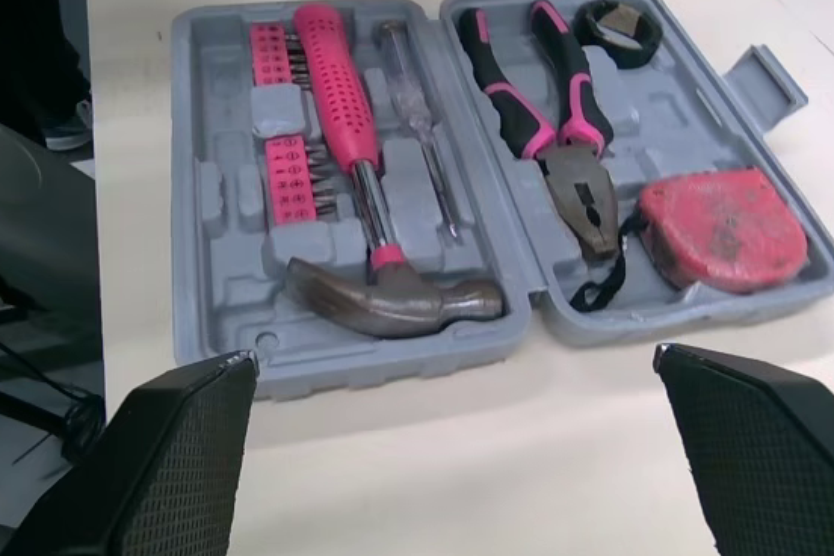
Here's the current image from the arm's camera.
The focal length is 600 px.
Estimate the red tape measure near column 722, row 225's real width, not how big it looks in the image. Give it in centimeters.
6 cm
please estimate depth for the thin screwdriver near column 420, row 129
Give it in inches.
10 in
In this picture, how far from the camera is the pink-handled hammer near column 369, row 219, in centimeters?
23 cm
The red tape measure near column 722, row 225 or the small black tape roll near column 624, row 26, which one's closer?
the red tape measure
